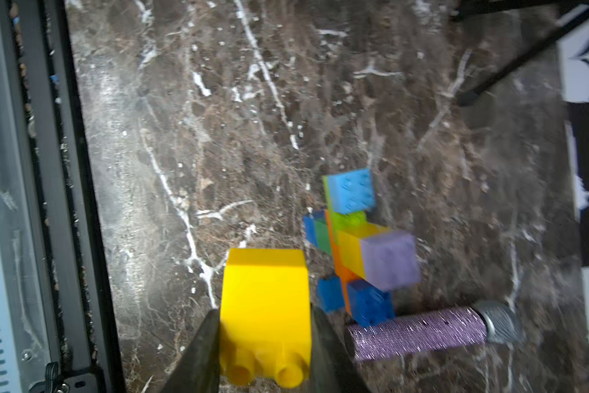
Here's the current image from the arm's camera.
1. What's the distance from my viewpoint to the black rail at <81, 182>? No need to be exact.
282 millimetres
2. Would the gripper still be short of the glittery pink microphone at <417, 332> after advancing 80 millimetres in the direction it points? Reply YES or NO.
YES
3. From the wrist camera, does the partly built fork at <360, 255> show up left or right of the gripper?
right
4. quick one: wrist camera frame, up or down for the fingers to point at the yellow lego brick at <266, 288>
up
5. Sideways move to line up with the glittery pink microphone at <417, 332>, please. No need to be exact.
right 200 millimetres
6. Could you estimate how far the yellow lego brick at <266, 288> is from the camera? No need to be exact.
88 millimetres
7. Where does the black rail at <81, 182> sit, left or right, with respect to the gripper?
left
